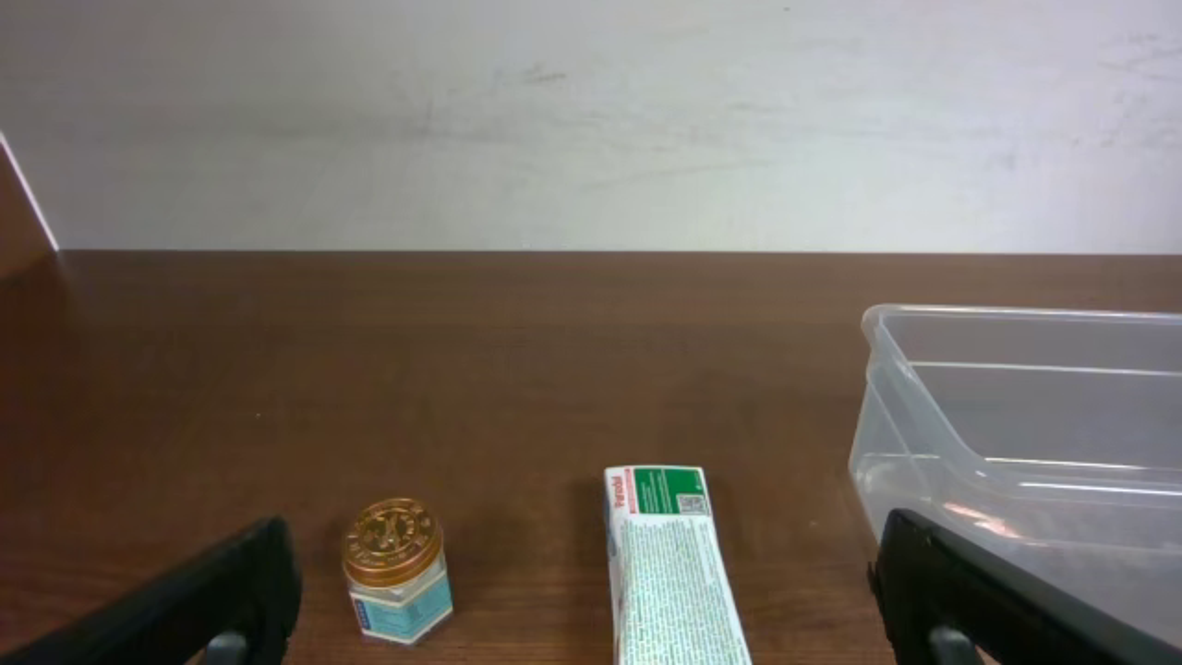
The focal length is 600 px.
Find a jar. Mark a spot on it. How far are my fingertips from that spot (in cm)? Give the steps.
Where the fingertips would meet: at (586, 546), depth ≈ 9.5 cm
Jar: at (396, 566), depth ≈ 23.7 cm
Ahead = object depth − fingertip depth = 23.7 − 9.5 = 14.2 cm
Right of the fingertips ≈ -7.7 cm
Down from the fingertips ≈ 5.8 cm
Straight-line distance = √(ahead² + right² + down²) = √(14.2² + (-7.7)² + 5.8²) = 17.2 cm
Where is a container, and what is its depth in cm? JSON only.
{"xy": [1020, 436], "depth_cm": 34.2}
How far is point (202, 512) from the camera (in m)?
0.321
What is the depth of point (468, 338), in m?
0.479
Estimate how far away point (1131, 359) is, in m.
0.316
